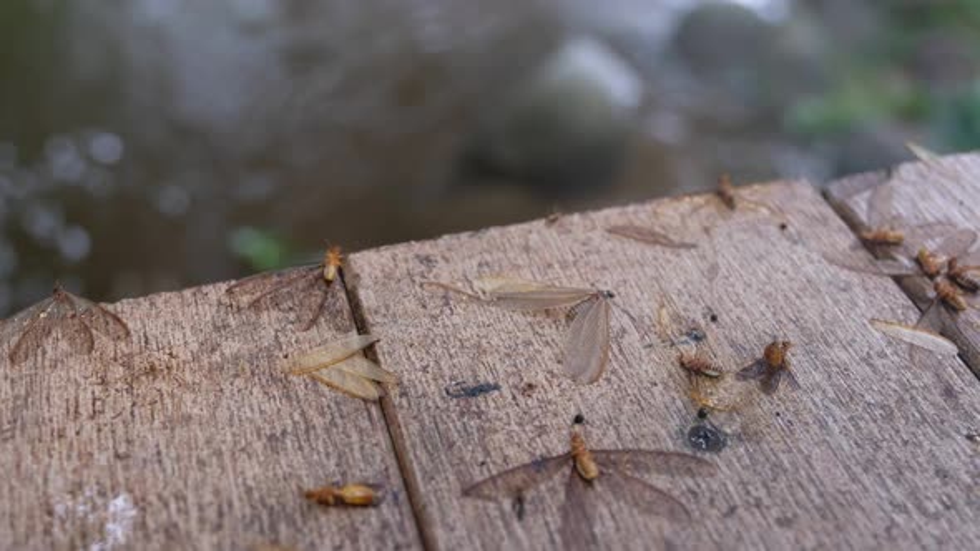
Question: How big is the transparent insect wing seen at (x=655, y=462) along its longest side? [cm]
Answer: 2.3 centimetres

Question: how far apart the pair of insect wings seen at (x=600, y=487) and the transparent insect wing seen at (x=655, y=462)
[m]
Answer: 0.012 metres

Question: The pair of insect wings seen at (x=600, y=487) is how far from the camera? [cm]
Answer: 29.5 centimetres

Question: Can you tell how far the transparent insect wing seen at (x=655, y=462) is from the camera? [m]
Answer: 0.298 metres

